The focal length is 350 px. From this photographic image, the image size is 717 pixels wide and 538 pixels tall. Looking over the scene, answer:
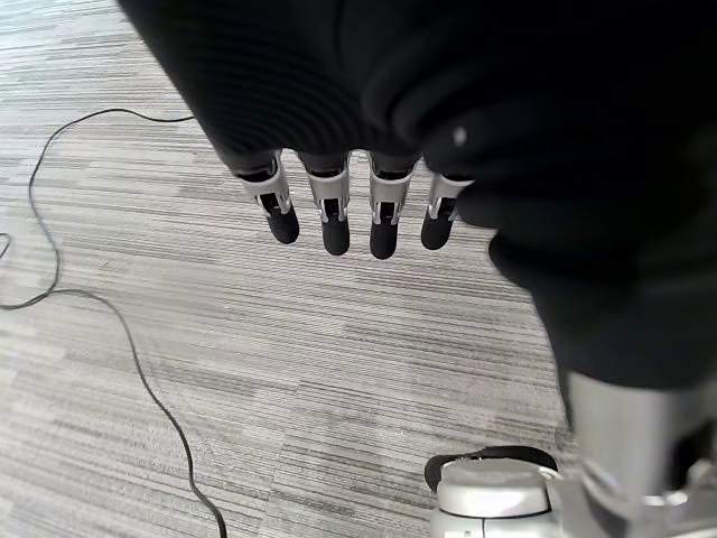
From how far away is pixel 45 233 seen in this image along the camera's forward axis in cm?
92.3

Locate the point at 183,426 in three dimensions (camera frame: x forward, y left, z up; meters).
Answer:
(0.672, 0.348, -0.261)

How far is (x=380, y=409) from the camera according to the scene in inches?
24.47

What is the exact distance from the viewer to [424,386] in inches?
24.58

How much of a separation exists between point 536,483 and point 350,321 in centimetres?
45.4

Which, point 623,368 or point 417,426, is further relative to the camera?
point 417,426

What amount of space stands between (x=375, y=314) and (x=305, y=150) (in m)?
0.61

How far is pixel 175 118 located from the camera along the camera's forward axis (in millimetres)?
998

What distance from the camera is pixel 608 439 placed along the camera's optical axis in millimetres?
103

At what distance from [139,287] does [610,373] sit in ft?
3.02

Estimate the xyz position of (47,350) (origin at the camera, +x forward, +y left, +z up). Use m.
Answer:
(0.778, 0.705, -0.134)

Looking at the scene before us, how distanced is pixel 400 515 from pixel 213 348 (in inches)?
18.29

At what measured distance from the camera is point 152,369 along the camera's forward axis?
2.367ft

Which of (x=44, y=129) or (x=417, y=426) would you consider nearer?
(x=417, y=426)

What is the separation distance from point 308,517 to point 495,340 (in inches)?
17.28

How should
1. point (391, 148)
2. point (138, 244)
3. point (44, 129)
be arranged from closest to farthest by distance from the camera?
point (391, 148)
point (138, 244)
point (44, 129)

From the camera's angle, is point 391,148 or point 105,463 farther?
point 105,463

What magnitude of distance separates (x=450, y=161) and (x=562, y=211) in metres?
0.02

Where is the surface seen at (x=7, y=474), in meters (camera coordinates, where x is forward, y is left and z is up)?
(0.686, 0.713, -0.368)

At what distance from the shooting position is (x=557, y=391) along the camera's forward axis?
59.2cm

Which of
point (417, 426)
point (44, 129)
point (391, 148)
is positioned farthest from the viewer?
point (44, 129)

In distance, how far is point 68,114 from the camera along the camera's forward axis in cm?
112.7

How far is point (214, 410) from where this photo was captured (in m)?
0.67
